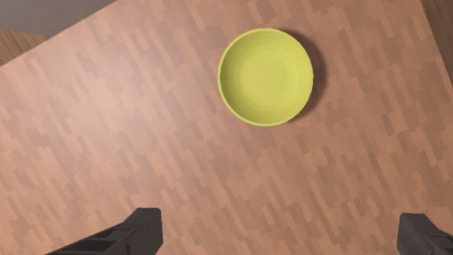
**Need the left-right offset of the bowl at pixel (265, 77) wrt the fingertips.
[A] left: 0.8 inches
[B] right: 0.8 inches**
A

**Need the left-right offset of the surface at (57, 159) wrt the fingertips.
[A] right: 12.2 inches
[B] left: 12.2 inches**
B

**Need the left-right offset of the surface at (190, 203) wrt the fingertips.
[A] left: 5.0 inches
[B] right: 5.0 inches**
A

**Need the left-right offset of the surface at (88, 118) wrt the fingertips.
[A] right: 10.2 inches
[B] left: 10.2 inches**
B

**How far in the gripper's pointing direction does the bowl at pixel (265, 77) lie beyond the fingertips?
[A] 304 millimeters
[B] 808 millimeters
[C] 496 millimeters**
A

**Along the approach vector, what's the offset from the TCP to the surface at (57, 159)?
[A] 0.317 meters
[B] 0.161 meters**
A

